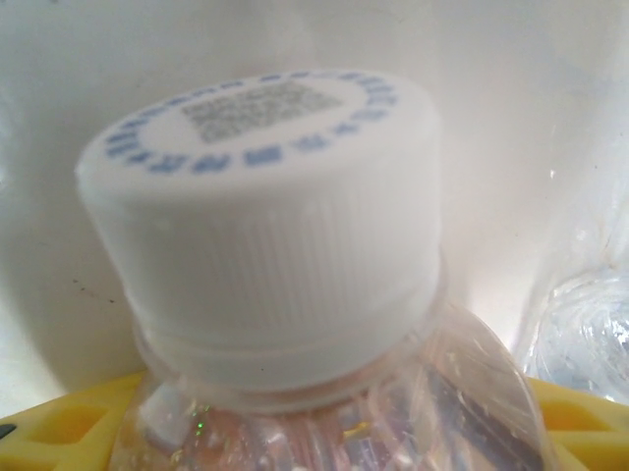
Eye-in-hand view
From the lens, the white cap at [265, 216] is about 53 mm away.
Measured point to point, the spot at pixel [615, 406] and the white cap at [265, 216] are 68 mm apart.
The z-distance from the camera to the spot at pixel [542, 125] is 79 mm.
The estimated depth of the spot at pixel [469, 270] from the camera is 95 mm.
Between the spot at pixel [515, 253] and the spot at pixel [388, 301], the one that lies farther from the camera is the spot at pixel [515, 253].
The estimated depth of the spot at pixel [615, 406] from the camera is 66 mm.
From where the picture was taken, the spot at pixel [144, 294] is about 60 mm away.
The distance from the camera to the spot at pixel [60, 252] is 61 mm.
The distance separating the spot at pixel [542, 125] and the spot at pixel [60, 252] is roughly 93 mm.
